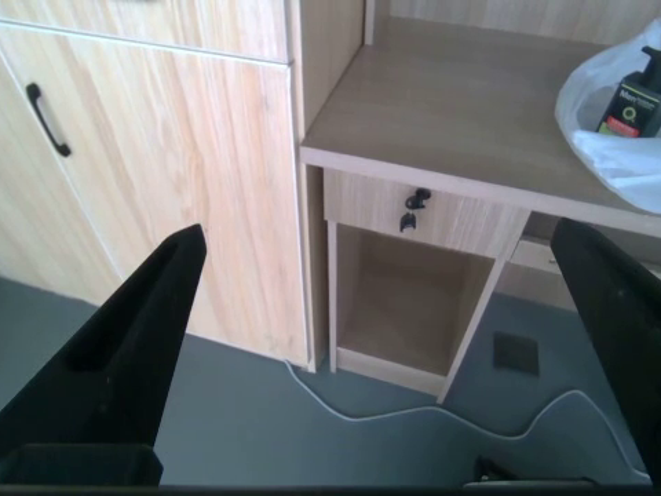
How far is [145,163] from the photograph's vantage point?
69.6 centimetres

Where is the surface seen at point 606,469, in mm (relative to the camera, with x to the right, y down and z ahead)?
(582, 466, 935)

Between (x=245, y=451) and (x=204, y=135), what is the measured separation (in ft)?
2.243

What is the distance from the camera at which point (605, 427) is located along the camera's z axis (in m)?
0.986

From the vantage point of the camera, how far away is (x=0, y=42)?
2.010ft

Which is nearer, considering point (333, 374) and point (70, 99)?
point (70, 99)

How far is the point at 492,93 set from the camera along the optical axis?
68.8 centimetres

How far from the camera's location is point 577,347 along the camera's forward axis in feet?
3.618

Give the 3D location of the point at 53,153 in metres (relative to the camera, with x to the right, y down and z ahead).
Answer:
(-0.454, -0.154, 0.745)

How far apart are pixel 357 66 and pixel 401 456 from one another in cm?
77.9

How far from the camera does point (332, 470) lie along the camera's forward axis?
94.2 cm

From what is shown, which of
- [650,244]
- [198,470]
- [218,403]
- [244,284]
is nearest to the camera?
[650,244]

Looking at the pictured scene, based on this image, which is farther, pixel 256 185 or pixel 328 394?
pixel 328 394

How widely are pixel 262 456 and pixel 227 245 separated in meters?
0.484

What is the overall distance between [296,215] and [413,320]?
486 mm

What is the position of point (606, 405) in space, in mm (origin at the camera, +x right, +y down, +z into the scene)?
(632, 361, 1017)

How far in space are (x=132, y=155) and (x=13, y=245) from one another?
0.548 meters

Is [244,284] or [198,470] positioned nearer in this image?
[244,284]

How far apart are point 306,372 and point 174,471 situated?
347 millimetres

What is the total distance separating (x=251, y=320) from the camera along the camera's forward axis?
93.9 cm

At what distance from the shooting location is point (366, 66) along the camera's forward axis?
73.2 centimetres

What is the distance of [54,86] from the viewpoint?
0.640 m

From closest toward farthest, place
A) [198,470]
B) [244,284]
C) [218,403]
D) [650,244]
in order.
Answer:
1. [650,244]
2. [244,284]
3. [198,470]
4. [218,403]
